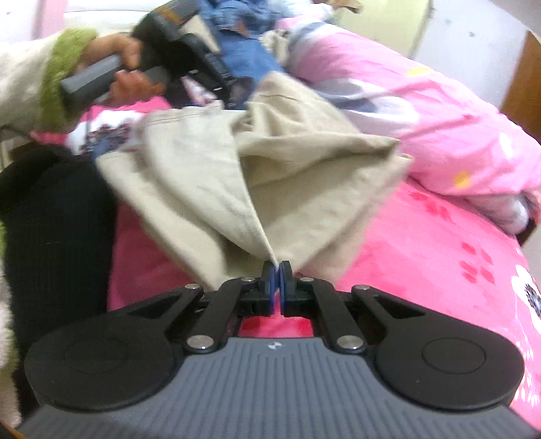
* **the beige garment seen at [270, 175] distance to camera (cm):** 18.1
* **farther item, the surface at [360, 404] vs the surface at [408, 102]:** surface at [408, 102]
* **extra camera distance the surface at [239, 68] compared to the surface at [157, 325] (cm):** 47.5
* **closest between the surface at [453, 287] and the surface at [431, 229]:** surface at [453, 287]
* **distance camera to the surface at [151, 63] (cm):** 22.6
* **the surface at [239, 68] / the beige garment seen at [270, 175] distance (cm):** 49.7
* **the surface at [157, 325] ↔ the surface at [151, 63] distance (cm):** 28.4
